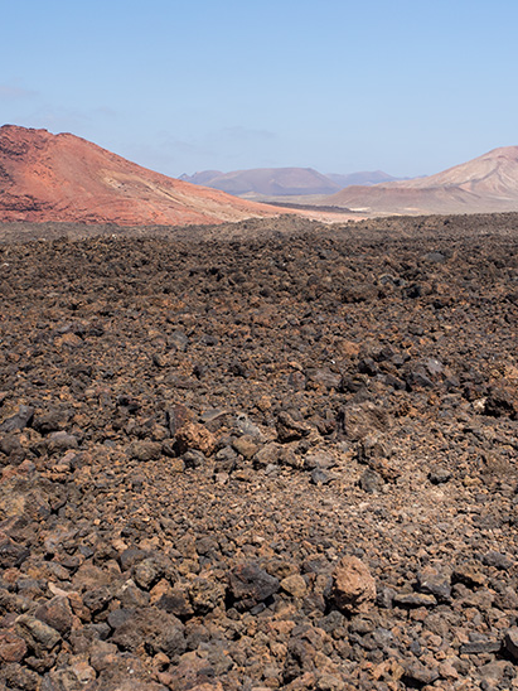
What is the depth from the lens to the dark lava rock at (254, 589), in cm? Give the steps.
Opposite edges: (229, 586), (279, 586)
True size parallel to the image plane ≈ 25.9 cm
Size in the image = 279 - 229 = 50 px
Focal length ≈ 690 px
Depth = focal length × true size / size in the image = 690 × 25.9 / 50 = 357.4 cm
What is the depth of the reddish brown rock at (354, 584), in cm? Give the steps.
Opposite edges: (354, 555), (354, 613)
True size parallel to the image plane ≈ 29.6 cm
Size in the image = 613 - 555 = 58 px
Depth = focal length × true size / size in the image = 690 × 29.6 / 58 = 352.1 cm
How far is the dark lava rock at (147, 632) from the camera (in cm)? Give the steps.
Opposite edges: (108, 622), (184, 631)
True size parallel to the image plane ≈ 36.8 cm
Size in the image = √((184 - 108)² + (631 - 622)²) = 77 px
Depth = focal length × true size / size in the image = 690 × 36.8 / 77 = 329.8 cm
